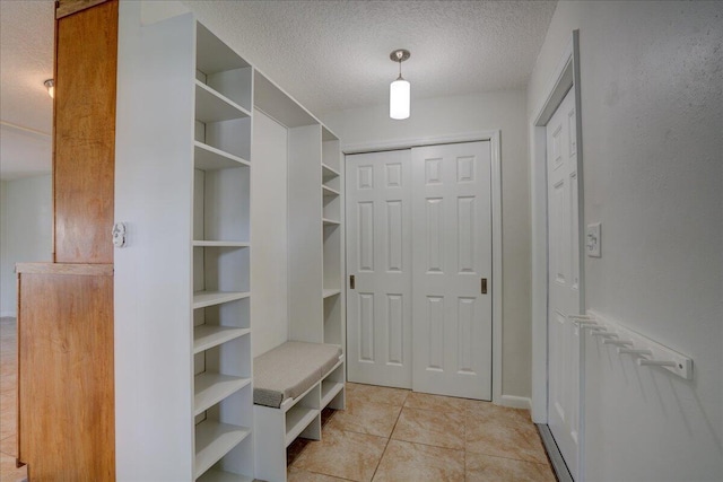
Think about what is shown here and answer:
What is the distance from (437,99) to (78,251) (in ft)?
8.57

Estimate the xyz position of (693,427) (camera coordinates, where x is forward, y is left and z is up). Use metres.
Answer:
(0.72, -0.73, -0.41)

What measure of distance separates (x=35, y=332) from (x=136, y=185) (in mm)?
1001

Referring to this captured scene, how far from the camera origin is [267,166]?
2.30 metres

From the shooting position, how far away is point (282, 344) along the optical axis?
243 centimetres

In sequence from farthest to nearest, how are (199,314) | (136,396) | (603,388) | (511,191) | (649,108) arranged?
(511,191) → (199,314) → (136,396) → (603,388) → (649,108)

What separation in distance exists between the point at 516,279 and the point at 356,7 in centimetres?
211

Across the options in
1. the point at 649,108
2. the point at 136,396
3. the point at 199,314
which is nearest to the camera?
the point at 649,108

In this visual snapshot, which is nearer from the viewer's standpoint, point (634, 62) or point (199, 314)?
point (634, 62)

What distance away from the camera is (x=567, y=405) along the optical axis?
185cm

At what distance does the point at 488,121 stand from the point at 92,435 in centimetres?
311

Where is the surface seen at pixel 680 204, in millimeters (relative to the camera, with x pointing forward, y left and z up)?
(765, -745, 84)

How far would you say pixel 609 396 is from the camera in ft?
3.70

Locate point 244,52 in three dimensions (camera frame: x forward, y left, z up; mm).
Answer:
(2102, 749, 1209)

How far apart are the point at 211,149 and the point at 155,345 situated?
0.86 m

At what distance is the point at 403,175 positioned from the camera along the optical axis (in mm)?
2871

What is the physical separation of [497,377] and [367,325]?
1128 millimetres

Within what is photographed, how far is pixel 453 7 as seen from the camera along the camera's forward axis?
5.52ft

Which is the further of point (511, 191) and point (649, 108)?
point (511, 191)

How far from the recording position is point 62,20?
1.64 m

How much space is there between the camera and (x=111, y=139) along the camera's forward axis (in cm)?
150

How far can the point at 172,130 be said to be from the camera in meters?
1.34
